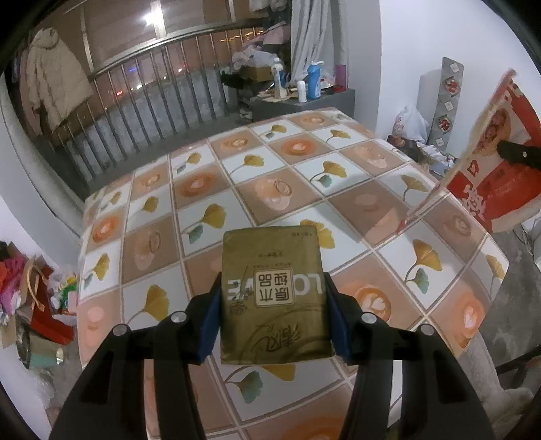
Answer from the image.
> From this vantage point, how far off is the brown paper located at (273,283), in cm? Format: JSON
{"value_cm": 9.9}
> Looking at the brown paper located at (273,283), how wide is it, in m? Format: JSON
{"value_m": 0.051}
